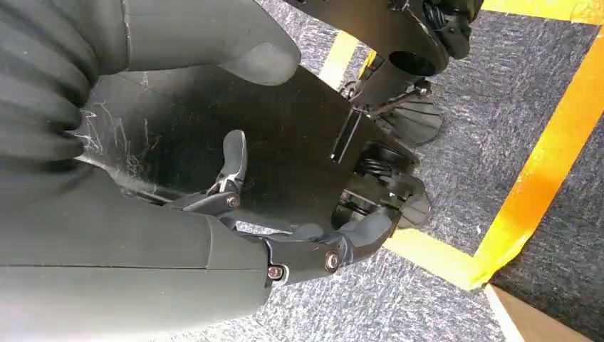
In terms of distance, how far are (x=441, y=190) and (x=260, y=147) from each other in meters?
0.409

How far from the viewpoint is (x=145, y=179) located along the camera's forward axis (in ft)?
0.475

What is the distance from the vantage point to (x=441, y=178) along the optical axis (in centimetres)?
49.1

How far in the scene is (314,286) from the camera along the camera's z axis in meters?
0.572

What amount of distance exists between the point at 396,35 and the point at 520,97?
32.7cm

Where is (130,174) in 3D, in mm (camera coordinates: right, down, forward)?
(-80, 1, 142)

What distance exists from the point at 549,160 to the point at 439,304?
10.19 inches

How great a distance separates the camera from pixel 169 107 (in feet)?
0.468

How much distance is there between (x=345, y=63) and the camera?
59.9 cm

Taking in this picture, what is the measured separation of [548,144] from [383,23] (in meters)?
0.355

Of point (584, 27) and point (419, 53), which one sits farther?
point (584, 27)

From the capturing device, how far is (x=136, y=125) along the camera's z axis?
139 millimetres

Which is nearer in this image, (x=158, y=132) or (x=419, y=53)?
(x=158, y=132)

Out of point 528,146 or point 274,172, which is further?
point 528,146

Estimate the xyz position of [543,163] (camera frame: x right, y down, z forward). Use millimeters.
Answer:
(337, -14, 427)

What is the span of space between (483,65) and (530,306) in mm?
352

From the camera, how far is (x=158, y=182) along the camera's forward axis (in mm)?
147

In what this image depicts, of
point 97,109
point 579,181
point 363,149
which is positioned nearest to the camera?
point 97,109

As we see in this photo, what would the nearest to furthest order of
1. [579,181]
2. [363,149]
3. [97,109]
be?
[97,109]
[363,149]
[579,181]

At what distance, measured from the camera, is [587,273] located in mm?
396

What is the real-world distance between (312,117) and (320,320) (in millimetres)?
491

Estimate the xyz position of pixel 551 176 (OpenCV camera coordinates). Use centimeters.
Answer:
(34.4, 0.4, 42.1)

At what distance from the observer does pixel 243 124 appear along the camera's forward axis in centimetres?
15.8
